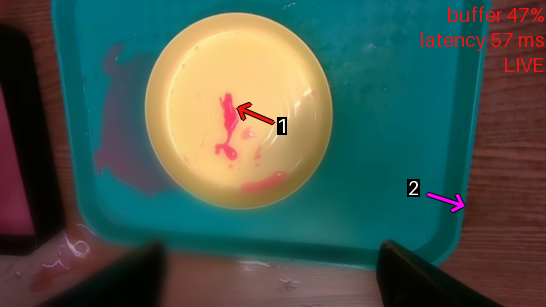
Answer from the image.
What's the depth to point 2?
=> Roughly 24.6 centimeters
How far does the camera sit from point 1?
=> Roughly 28.3 centimeters
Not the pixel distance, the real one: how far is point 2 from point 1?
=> Roughly 22.7 centimeters
